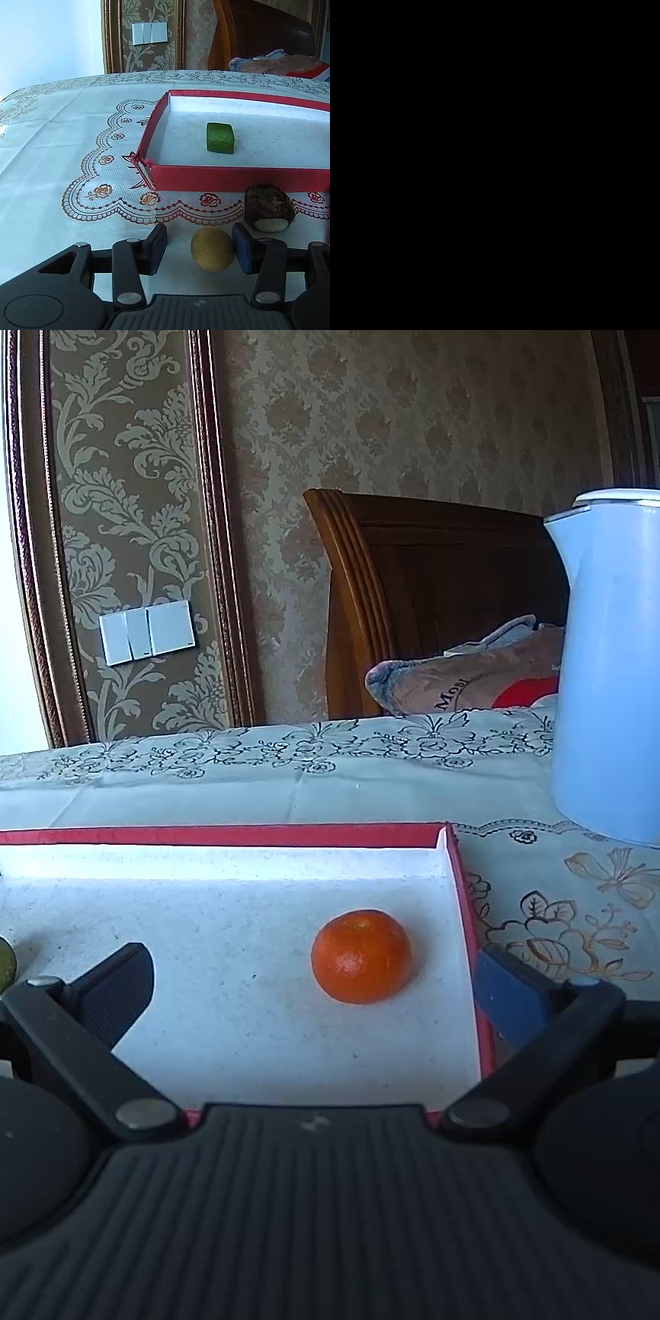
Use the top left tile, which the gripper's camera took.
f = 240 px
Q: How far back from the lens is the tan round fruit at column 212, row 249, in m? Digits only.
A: 0.129
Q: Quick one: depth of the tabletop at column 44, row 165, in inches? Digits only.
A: 9.1
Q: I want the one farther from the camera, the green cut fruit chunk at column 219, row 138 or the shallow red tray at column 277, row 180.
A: green cut fruit chunk
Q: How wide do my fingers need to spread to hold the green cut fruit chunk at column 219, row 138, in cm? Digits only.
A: 2.9
